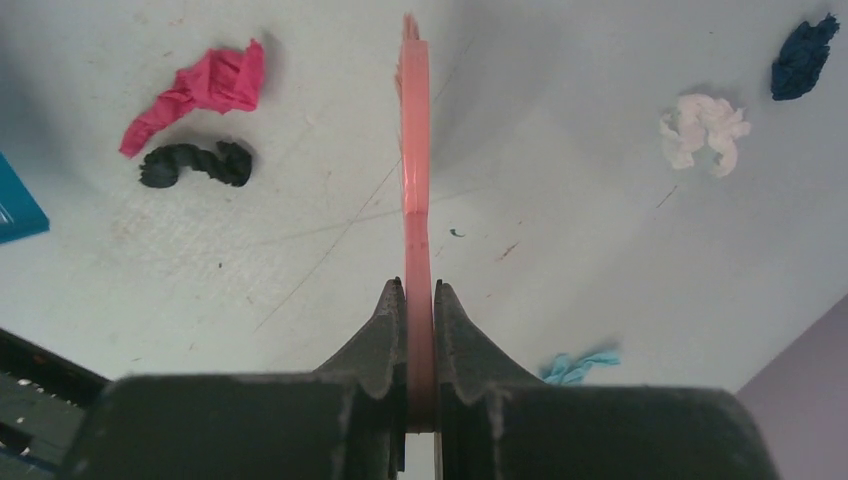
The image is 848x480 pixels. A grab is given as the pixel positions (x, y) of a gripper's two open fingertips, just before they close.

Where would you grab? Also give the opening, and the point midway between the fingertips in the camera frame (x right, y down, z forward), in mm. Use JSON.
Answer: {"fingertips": [[700, 190], [738, 84]], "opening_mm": 83, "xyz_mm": [231, -80, 338]}

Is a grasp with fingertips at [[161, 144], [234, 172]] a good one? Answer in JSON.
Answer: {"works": false, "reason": "too_narrow"}

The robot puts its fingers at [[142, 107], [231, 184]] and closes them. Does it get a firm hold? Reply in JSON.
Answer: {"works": false, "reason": "slips"}

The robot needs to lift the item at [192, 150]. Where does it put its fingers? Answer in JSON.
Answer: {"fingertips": [[188, 125], [201, 191]]}

